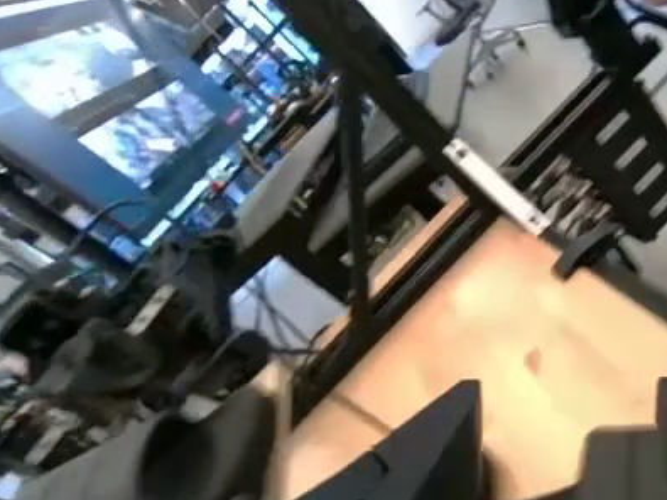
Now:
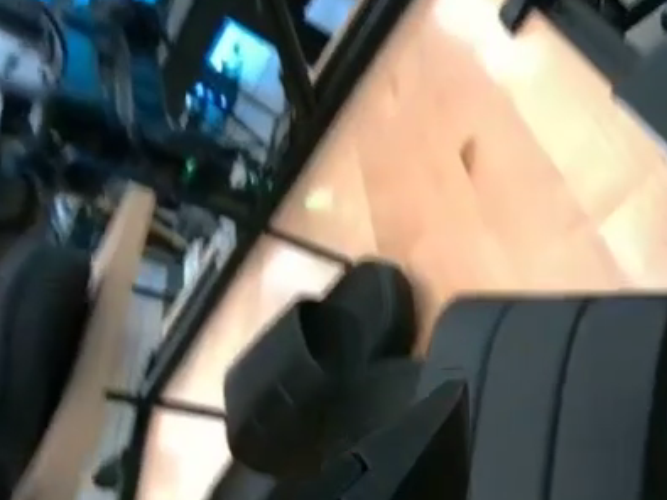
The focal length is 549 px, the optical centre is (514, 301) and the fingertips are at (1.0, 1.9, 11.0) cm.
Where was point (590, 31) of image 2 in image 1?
[636, 283]
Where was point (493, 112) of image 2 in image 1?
[553, 333]
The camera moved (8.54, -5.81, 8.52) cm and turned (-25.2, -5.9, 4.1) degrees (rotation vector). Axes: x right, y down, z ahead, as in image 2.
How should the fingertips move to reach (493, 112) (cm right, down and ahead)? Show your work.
Same point in image 1: (553, 333)
Lens distortion: small
With the camera's turn undone = (553, 333) rotated by (25.2, 5.9, -4.1) degrees = (610, 74)
Disparity in x = 610 − 493 = 117 px
Pixels from centre = 610 − 514 = 96 px
Depth = (focal length × move right − pixels from centre × move ahead) ÷ disparity = (549 × 8.54 − 96 × 8.52) ÷ 117 = (4688.46 − 817.92) ÷ 117 = 3870.54 ÷ 117 = 33.1 cm
Right of the camera = (x − centre x) × depth ÷ focal length = (493 − 514) × 33.1 ÷ 549 = -1.3 cm
Down from the camera = (y − centre y) × depth ÷ focal length = (112 − 301) × 33.1 ÷ 549 = -11.4 cm
From the fingertips = (right, down, depth) − fingertips = (-1.3, -11.4, 33.1) − (1.0, 1.9, 11.0) = (-2.3, -13.3, 22.1) cm
Would closing now pinch that exact spot? no
